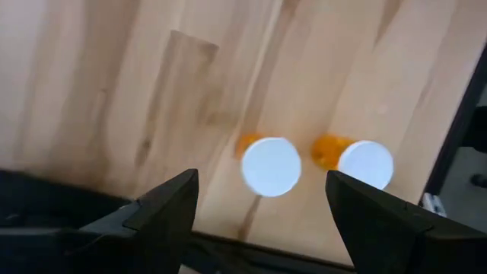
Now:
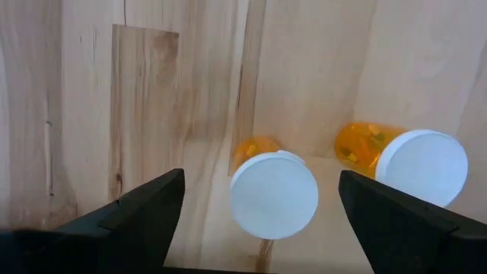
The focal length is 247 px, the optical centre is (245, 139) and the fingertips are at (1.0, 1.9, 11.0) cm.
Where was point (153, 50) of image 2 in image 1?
[197, 54]
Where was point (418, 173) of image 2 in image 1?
[362, 170]
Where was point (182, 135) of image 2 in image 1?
[204, 120]
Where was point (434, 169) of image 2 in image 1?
[371, 168]
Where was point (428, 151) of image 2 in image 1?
[368, 156]
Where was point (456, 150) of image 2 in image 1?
[386, 157]
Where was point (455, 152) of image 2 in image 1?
[385, 158]
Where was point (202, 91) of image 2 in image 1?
[226, 91]
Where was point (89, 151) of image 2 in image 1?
[129, 120]
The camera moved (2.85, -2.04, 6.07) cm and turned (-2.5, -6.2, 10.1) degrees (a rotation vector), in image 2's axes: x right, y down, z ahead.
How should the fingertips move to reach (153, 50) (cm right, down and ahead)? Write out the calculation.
In image 1: (197, 54)
Lens distortion: small
With the camera's turn undone = (197, 54) rotated by (2.5, 6.2, -10.1) degrees = (209, 51)
Disparity in x = 209 - 153 = 56 px
Pixels from centre = 209 - 245 = -36 px
Depth = (focal length * move right - pixels from centre * move ahead) / disparity = (247 * 2.85 - (-36) * 6.07) / 56 = (703.95 - (-218.52)) / 56 = 922.47 / 56 = 16.5 cm
Right of the camera = (x - centre x) * depth / focal length = (153 - 245) * 16.5 / 247 = -6.1 cm
Down from the camera = (y - centre y) * depth / focal length = (50 - 139) * 16.5 / 247 = -5.9 cm
Offset = (right, down, depth) - fingertips = (-6.1, -5.9, 16.5) - (1.0, 1.9, 11.0) = (-7.1, -7.8, 5.5) cm
Would the fingertips close on that exact spot? no
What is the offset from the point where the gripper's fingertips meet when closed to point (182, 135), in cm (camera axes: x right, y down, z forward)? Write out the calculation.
In image 1: (204, 120)
Lens distortion: small
With the camera's turn undone = (204, 120) rotated by (2.5, 6.2, -10.1) degrees = (227, 115)
Disparity in x = 227 - 182 = 45 px
Pixels from centre = 227 - 245 = -18 px
Depth = (focal length * move right - pixels from centre * move ahead) / disparity = (247 * 2.85 - (-18) * 6.07) / 45 = (703.95 - (-109.26)) / 45 = 813.21 / 45 = 18.1 cm
Right of the camera = (x - centre x) * depth / focal length = (182 - 245) * 18.1 / 247 = -4.6 cm
Down from the camera = (y - centre y) * depth / focal length = (135 - 139) * 18.1 / 247 = -0.3 cm
Offset = (right, down, depth) - fingertips = (-4.6, -0.3, 18.1) - (1.0, 1.9, 11.0) = (-5.6, -2.2, 7.1) cm
Would the fingertips close on that exact spot? no
